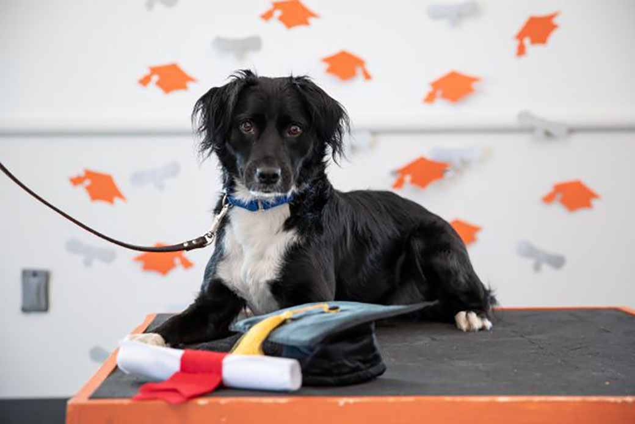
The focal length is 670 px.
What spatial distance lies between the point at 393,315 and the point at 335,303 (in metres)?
0.18

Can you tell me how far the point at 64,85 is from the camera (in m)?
2.94

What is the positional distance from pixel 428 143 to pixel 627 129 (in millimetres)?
874

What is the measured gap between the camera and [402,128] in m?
2.91

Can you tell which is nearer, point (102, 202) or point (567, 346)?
point (567, 346)

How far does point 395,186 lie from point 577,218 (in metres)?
0.82

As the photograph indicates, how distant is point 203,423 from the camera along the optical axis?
3.83 feet

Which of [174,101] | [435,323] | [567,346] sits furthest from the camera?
[174,101]

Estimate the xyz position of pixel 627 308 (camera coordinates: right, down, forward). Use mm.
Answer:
(1112, 346, 2389)

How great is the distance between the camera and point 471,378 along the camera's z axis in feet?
4.49

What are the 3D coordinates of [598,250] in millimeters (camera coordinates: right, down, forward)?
(1244, 171, 2953)

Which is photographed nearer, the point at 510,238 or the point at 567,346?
the point at 567,346

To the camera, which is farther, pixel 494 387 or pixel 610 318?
pixel 610 318

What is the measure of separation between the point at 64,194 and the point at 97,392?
188 centimetres

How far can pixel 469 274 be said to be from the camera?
2.10 meters

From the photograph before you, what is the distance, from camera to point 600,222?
9.68 ft

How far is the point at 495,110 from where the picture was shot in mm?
2949

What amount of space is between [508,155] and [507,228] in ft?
1.06

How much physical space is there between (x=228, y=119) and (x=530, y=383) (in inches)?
39.7

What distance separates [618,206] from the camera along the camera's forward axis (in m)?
2.95

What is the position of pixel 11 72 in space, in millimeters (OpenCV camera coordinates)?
(-1345, -611, 2924)

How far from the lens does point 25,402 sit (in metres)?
2.95

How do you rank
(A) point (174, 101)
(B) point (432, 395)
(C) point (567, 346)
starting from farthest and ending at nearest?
(A) point (174, 101) → (C) point (567, 346) → (B) point (432, 395)
